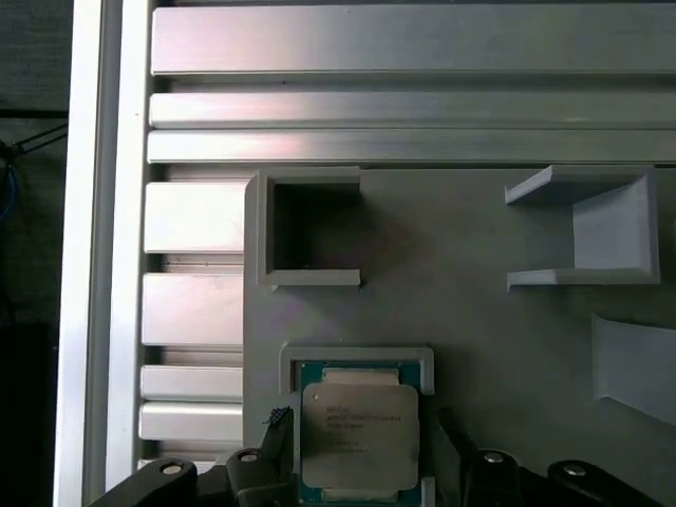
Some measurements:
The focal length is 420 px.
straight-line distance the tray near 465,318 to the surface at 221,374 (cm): 10
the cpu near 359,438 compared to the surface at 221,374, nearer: cpu near 359,438
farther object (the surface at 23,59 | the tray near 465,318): surface at 23,59
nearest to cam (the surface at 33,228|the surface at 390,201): surface at 390,201
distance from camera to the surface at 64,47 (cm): 110
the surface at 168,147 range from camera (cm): 18
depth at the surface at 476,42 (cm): 18
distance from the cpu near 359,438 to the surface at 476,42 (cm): 17
